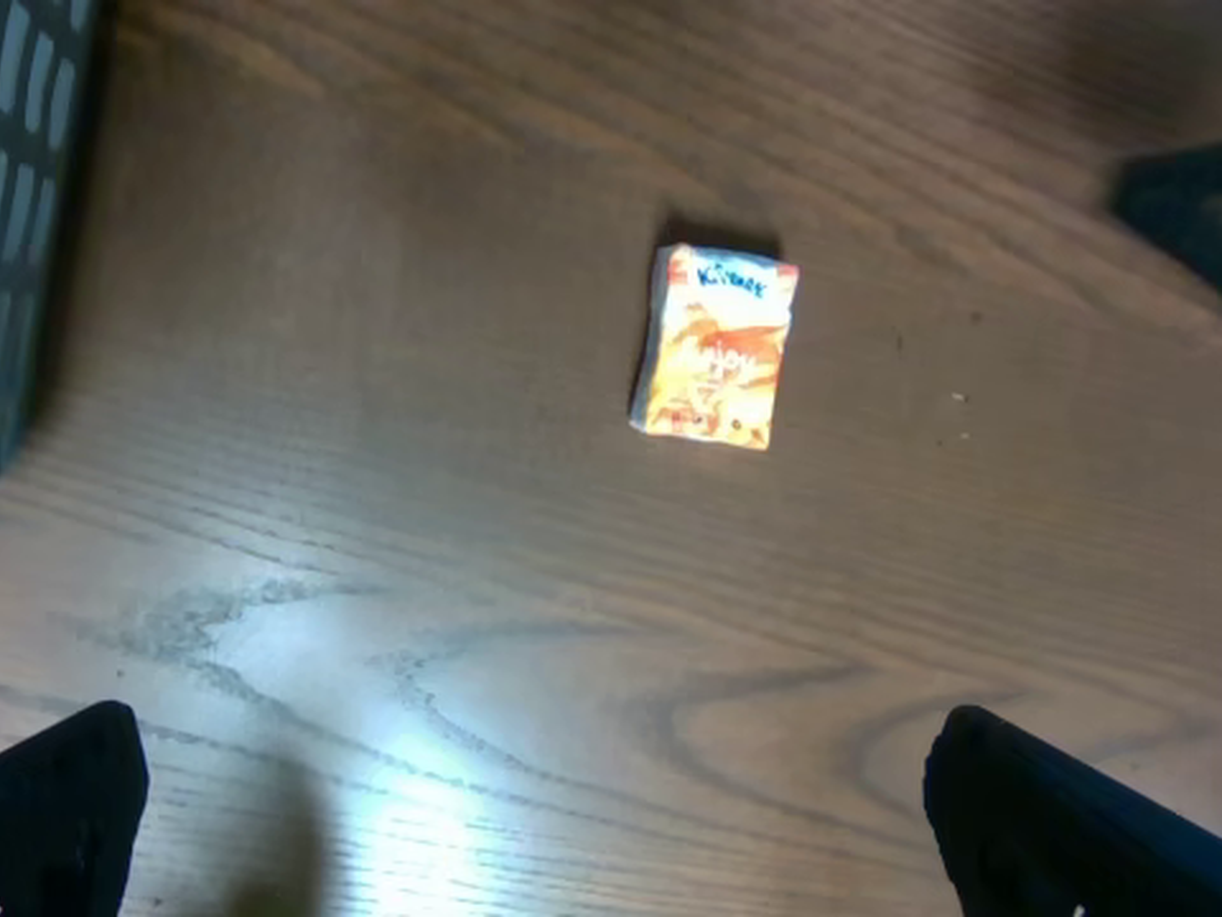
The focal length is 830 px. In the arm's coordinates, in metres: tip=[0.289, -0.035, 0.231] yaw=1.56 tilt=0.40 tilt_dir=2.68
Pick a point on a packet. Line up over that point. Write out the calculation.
Packet: pixel (724, 291)
Going straight down, the gripper lands at: (419, 485)
Gap right in the picture ≈ 0.112 m
Gap up in the picture ≈ 0.075 m
Picture right, in the arm's axes = (cos(yaw), sin(yaw)) = (cos(1.56), sin(1.56)) = (0.011, 1.000)
Picture up, in the arm's axes = (-sin(yaw), cos(yaw)) = (-1.000, 0.011)
Move = gap right * picture right + gap up * picture up = 0.112 * (0.011, 1.000) + 0.075 * (-1.000, 0.011) = (-0.074, 0.113) m
Target = tip + move = (0.289, -0.035) + (-0.074, 0.113) = (0.215, 0.078) m
Distance to move = sqrt((-0.074)^2 + 0.113^2) = 0.135 m
Lined up already (within 0.02 m)? 0.135 >= 0.02, so no
